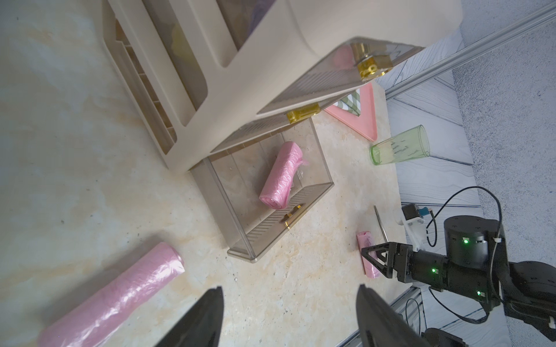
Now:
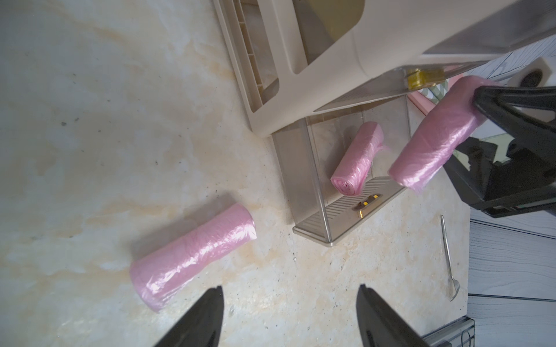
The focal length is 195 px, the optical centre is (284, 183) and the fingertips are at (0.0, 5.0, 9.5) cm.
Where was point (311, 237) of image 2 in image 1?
[240, 257]
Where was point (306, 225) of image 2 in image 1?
[237, 246]
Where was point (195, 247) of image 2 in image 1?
[114, 297]
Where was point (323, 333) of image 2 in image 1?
[276, 341]
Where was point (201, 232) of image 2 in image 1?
[121, 280]
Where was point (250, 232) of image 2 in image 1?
[177, 267]
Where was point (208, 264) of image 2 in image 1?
[136, 309]
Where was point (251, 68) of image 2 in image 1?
[158, 113]
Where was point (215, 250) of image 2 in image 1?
[139, 294]
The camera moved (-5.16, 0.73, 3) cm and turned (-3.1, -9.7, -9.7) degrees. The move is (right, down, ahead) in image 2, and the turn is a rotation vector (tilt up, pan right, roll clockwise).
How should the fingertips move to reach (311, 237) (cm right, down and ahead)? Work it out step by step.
Match in image 1: (240, 257)
Lens distortion: small
Corrected for the turn = (240, 257) rotated by (3.1, 9.7, 9.7) degrees = (264, 238)
Disparity in x = 264 − 311 = -47 px
Pixels from centre = 264 − 284 = -20 px
Depth = (focal length × move right − pixels from centre × move ahead) / disparity = (195 × (-5.16) − (-20) × 3) / (-47) = (-1006.2 − (-60)) / (-47) = -946.2 / (-47) = 20.1 cm
Right of the camera ≈ 2.7 cm
Down from the camera ≈ 5.3 cm
Offset = (right, down, depth) − fingertips = (2.7, 5.3, 20.1) − (0.0, 5.0, 9.5) = (2.7, 0.3, 10.6) cm
Between the fingers? no
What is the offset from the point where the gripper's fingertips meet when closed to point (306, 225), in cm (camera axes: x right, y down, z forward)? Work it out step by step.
Match in image 1: (237, 246)
Lens distortion: small
Corrected for the turn = (237, 246) rotated by (3.1, 9.7, 9.7) degrees = (263, 227)
Disparity in x = 263 − 306 = -43 px
Pixels from centre = 263 − 284 = -21 px
Depth = (focal length × move right − pixels from centre × move ahead) / disparity = (195 × (-5.16) − (-21) × 3) / (-43) = (-1006.2 − (-63)) / (-43) = -943.2 / (-43) = 21.9 cm
Right of the camera ≈ 2.4 cm
Down from the camera ≈ 4.4 cm
Offset = (right, down, depth) − fingertips = (2.4, 4.4, 21.9) − (0.0, 5.0, 9.5) = (2.4, -0.6, 12.4) cm
Between the fingers? no
